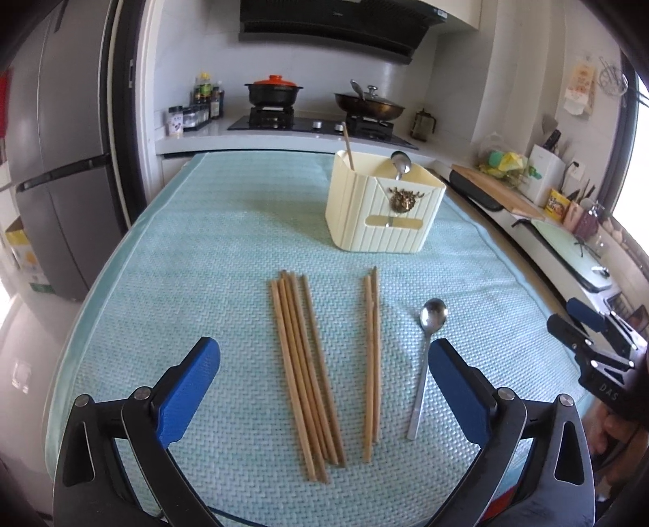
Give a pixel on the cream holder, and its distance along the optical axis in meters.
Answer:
(381, 211), 0.341 meters

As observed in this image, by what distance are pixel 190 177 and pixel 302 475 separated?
2.094 ft

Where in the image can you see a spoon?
(426,357)

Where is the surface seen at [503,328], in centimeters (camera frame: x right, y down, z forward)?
(27.4, 9.1, 29.8)

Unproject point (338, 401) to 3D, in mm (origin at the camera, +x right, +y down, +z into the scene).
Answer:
(14, 121, 206)

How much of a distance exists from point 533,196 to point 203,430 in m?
1.23

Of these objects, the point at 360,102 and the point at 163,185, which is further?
the point at 360,102

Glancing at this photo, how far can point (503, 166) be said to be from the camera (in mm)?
764

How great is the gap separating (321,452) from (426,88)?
64.48 inches

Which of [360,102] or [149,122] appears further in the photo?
[360,102]

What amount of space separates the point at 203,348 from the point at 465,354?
28.7 centimetres

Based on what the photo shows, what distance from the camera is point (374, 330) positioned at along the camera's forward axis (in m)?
0.27

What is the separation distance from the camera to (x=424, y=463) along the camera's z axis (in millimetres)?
158

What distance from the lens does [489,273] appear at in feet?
1.31

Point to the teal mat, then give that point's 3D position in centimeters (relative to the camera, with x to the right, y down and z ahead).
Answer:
(203,251), at (-17.4, -2.4, 33.8)

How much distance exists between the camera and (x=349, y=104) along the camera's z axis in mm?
875

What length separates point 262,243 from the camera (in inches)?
14.62

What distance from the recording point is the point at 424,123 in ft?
3.70

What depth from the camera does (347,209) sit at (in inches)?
13.46

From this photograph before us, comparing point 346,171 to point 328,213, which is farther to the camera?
point 328,213
